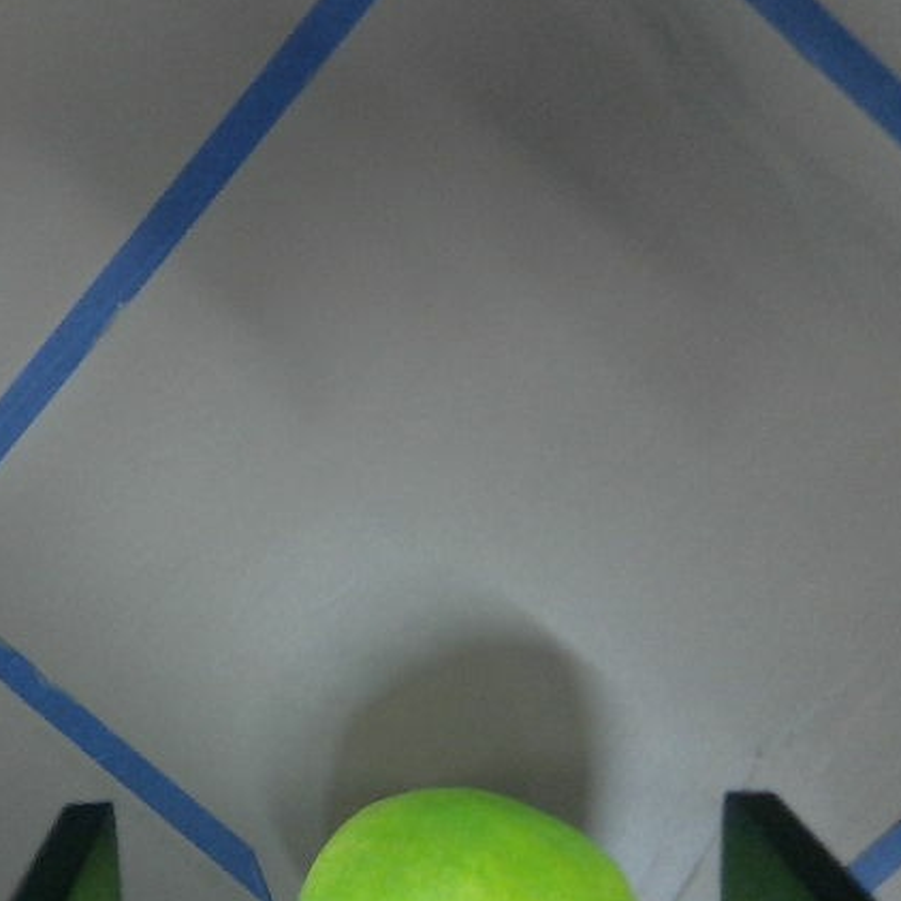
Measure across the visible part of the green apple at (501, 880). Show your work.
Physical span ≈ 7.4 cm
Edge pixels: (306, 880), (626, 880)
Span in pixels = 626 − 306 = 320 px
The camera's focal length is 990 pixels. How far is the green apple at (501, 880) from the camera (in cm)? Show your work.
Depth = focal length × physical span ÷ span in pixels = 990 × 7.4 ÷ 320 = 22.9 cm
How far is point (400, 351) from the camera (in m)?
0.24
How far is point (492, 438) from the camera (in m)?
0.24
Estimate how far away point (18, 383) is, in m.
0.25
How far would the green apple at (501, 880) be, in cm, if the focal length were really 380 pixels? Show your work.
Depth = focal length × physical span ÷ span in pixels = 380 × 7.4 ÷ 320 = 8.8 cm
